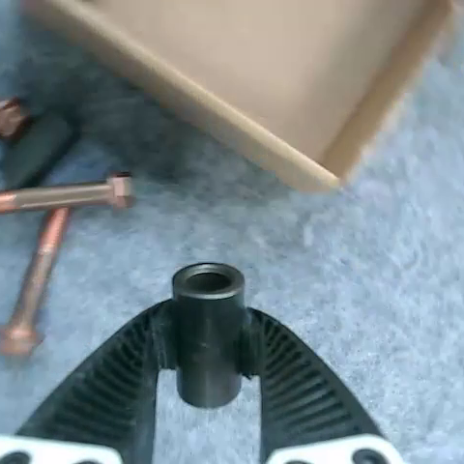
Width-wise, the upright black cylindrical metal sleeve comes in at 17mm.
Looking through the camera, the brown cardboard box is about 149mm away.
A string stretched from the upright black cylindrical metal sleeve at pixel x=208, y=342 to the brown cardboard box at pixel x=230, y=125 would measure 75mm.
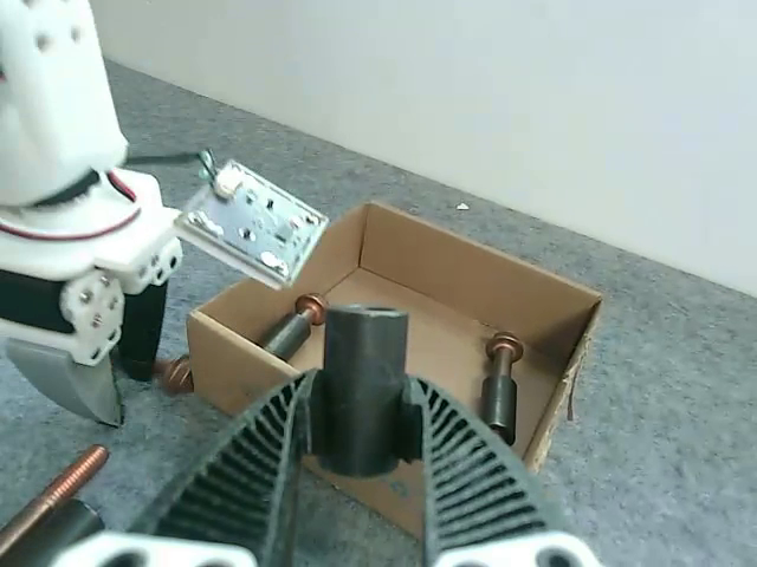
Width-wise, the circuit board comes in at 40mm.
Looking through the camera, the circuit board is about 171mm away.
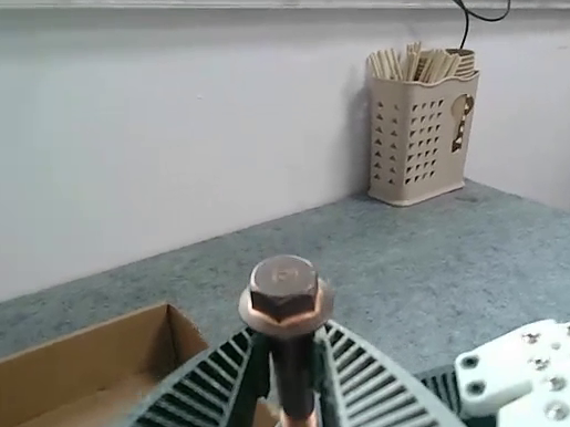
Width-wise, the beige holder comes in at 132mm.
Looking through the camera, the beige holder is about 615mm away.
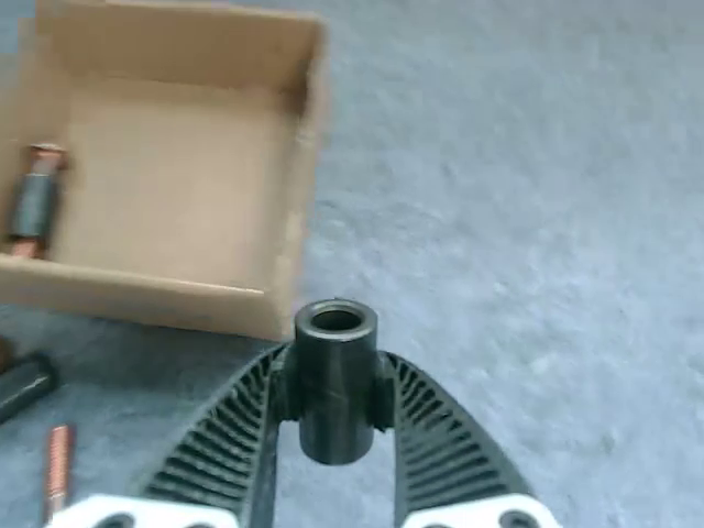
Width-wise, the black sleeve at pixel x=332, y=385 comes in at 19mm.
Looking through the camera, the loose sleeve at pixel x=22, y=385 is about 209mm away.
